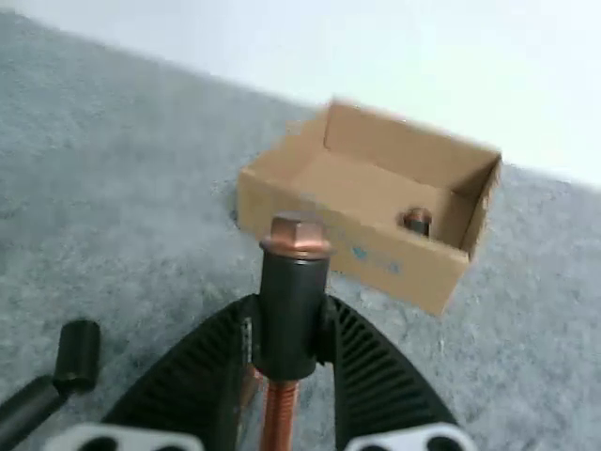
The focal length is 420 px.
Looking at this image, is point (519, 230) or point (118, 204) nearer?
point (118, 204)

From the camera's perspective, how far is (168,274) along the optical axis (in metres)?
0.261

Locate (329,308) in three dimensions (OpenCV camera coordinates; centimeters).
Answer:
(0.5, 2.3, 11.9)

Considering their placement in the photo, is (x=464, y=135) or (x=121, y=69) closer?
(x=464, y=135)

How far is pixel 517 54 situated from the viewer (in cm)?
37.9

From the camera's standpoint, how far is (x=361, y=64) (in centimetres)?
43.6

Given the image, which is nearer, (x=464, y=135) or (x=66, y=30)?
(x=464, y=135)

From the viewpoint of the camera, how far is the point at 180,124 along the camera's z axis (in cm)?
41.1

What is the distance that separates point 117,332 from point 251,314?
0.146 meters

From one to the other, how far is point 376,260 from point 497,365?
90mm

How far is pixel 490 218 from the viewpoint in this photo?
0.355 m

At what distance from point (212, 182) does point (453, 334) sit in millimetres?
212

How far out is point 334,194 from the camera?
0.347 m

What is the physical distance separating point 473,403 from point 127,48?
0.546 m

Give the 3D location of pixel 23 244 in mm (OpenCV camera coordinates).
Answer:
(-180, 12, 266)

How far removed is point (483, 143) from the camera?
43.4 centimetres

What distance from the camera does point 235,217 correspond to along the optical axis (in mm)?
313
